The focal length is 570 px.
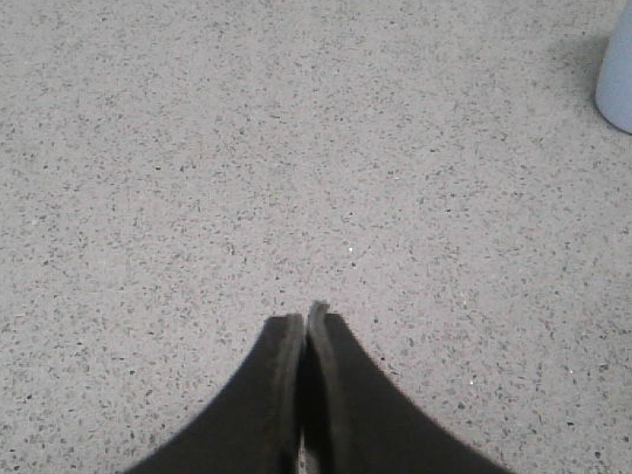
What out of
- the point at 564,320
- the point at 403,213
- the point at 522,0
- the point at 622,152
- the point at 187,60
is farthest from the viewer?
the point at 522,0

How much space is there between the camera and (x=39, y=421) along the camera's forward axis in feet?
0.85

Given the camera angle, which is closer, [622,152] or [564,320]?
[564,320]

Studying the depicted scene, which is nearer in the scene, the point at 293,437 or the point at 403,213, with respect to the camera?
the point at 293,437

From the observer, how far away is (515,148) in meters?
0.35

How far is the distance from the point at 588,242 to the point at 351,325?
5.47 inches

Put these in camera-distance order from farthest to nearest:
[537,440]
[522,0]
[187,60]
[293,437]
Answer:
[522,0]
[187,60]
[537,440]
[293,437]

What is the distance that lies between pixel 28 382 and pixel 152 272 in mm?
76

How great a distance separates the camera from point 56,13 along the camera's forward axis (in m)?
0.41

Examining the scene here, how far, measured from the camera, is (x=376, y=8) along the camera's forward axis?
41.7cm

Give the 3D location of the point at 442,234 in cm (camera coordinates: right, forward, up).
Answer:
(7.0, 31.7, 0.1)

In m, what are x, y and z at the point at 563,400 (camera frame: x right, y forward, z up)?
(0.114, 0.272, -0.075)

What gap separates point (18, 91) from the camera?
364 millimetres

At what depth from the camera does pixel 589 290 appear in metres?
0.30

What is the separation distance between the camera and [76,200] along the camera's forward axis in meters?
0.32

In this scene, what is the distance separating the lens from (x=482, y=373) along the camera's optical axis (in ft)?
0.91

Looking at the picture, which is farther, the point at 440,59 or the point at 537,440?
the point at 440,59

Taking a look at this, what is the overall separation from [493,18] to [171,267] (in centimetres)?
29.0

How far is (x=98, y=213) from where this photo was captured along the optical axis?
317 millimetres

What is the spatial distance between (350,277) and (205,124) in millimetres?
136

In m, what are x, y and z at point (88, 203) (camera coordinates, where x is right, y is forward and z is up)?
(-0.128, 0.321, 0.019)

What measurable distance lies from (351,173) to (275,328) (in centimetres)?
23.1

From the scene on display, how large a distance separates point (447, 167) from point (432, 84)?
6.9cm
